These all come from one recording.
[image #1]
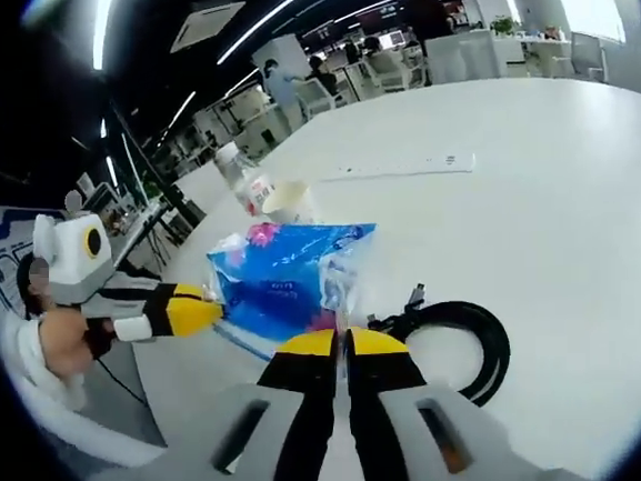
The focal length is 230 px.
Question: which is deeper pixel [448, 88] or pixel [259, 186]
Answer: pixel [448, 88]

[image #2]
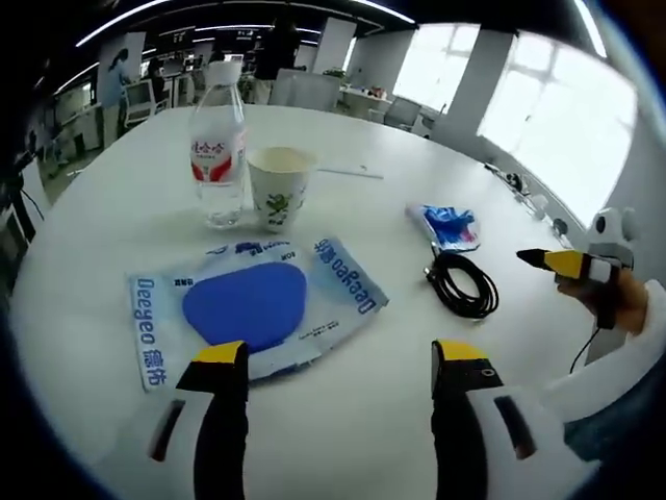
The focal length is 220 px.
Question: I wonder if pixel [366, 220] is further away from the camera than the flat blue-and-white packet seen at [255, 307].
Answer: Yes

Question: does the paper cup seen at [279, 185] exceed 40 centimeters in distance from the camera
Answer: No

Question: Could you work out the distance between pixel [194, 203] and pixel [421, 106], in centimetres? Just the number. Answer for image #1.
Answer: 197.6

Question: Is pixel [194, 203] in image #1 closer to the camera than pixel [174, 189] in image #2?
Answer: No

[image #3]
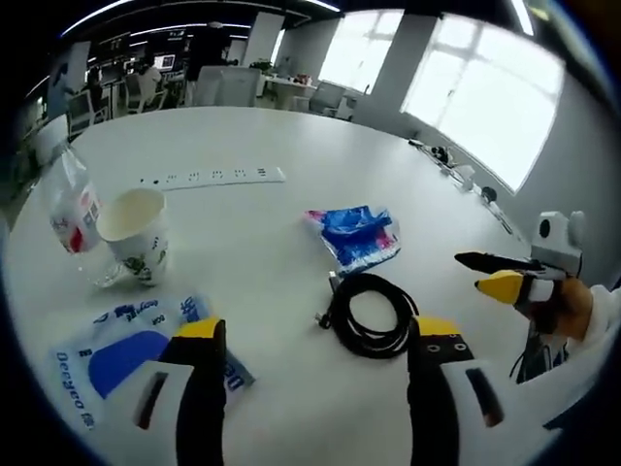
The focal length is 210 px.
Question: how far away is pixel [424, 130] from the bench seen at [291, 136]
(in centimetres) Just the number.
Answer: 214.6

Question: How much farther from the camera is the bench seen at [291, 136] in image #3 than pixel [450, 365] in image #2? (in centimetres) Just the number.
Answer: 48.1

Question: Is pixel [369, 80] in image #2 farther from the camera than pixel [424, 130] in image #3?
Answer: Yes

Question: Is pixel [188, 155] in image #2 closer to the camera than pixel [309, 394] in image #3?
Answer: No

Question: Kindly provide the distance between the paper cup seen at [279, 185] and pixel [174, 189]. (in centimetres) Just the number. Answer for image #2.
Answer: 20.0

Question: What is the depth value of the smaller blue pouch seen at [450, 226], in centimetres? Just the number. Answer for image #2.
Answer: 32.7

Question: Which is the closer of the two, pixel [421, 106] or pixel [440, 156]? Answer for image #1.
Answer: pixel [440, 156]

